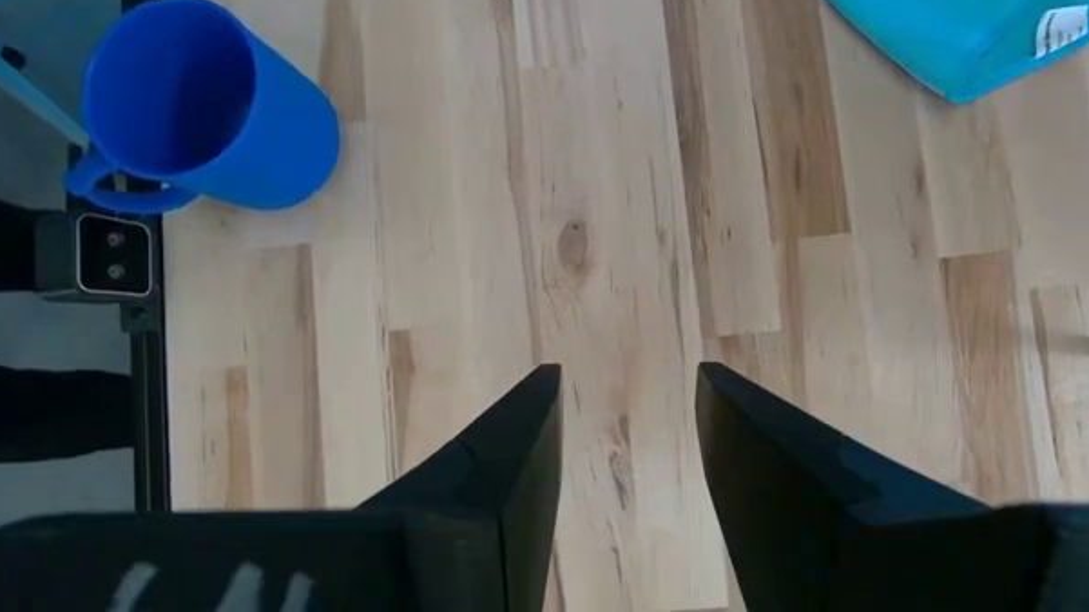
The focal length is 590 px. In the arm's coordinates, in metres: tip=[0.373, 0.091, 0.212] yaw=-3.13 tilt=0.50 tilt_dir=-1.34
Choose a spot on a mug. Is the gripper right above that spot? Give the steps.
Mug: pixel (209, 105)
Going straight down, the gripper lands at: (644, 369)
Gap right in the picture ≈ -0.242 m
Gap up in the picture ≈ 0.146 m
Picture right, in the arm's axes = (cos(yaw), sin(yaw)) = (cos(-3.13), sin(-3.13)) = (-1.000, -0.012)
Picture up, in the arm's axes = (-sin(yaw), cos(yaw)) = (0.012, -1.000)
Move = gap right × picture right + gap up × picture up = -0.242 × (-1.000, -0.012) + 0.146 × (0.012, -1.000) = (0.244, -0.143) m
New position = tip + move = (0.373, 0.091) + (0.244, -0.143) = (0.617, -0.052) m
Length of the move = √(0.244² + (-0.143)²) = 0.283 m
Lined up (within 0.02 m)? 0.283 ≥ 0.02, so no
